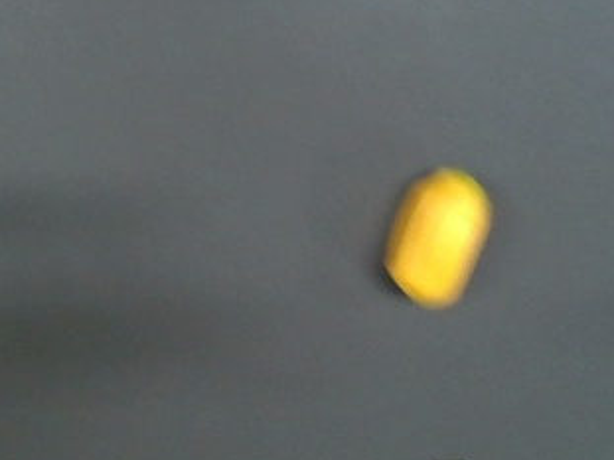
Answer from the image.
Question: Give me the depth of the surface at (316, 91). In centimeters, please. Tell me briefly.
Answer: The camera depth at the surface at (316, 91) is 46.3 cm.

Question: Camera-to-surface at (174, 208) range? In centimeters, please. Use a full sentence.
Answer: Judging by eye, the surface at (174, 208) is 47.3 cm from the camera.

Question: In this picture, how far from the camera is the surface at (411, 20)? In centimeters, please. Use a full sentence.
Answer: The surface at (411, 20) appears at a camera distance of 45.7 cm.

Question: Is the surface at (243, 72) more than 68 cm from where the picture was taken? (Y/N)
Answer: N

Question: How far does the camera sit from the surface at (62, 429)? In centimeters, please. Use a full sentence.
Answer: From where the picture was taken, the surface at (62, 429) is about 50.5 cm away.

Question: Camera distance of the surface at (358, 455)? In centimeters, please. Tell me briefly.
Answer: The surface at (358, 455) is at a depth of 52.9 cm.

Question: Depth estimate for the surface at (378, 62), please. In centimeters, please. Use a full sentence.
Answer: The surface at (378, 62) appears at a camera distance of 46.1 cm.

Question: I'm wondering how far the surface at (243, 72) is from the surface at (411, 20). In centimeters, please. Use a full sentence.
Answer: The real-world distance between the surface at (411, 20) and the surface at (243, 72) is approximately 10.4 cm.

